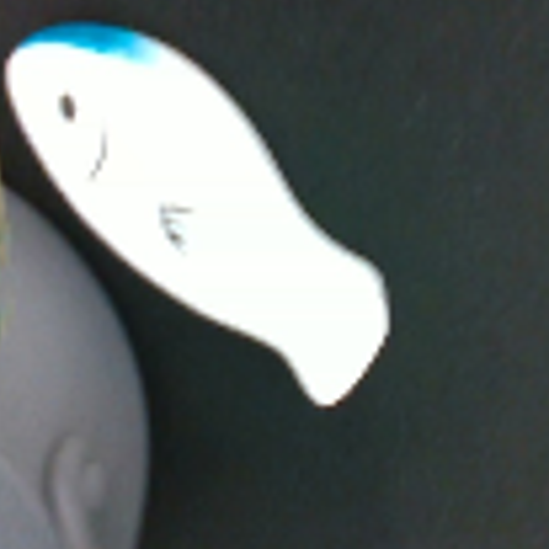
**Question:** Which is the more distant of the spot at pixel 93,386 and the spot at pixel 317,546?
(a) the spot at pixel 317,546 (b) the spot at pixel 93,386
**Answer:** a

